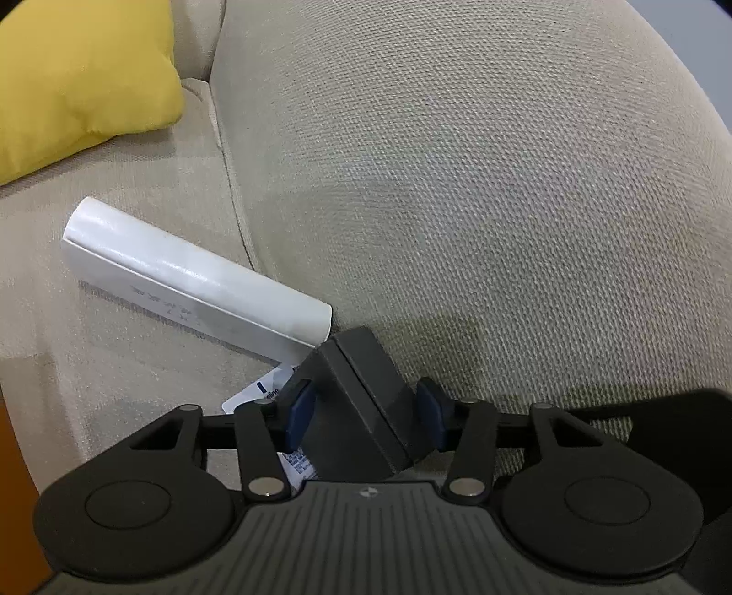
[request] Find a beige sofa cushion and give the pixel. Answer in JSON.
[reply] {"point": [481, 183]}
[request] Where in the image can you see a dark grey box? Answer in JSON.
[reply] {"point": [362, 403]}
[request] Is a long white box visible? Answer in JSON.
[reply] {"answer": true}
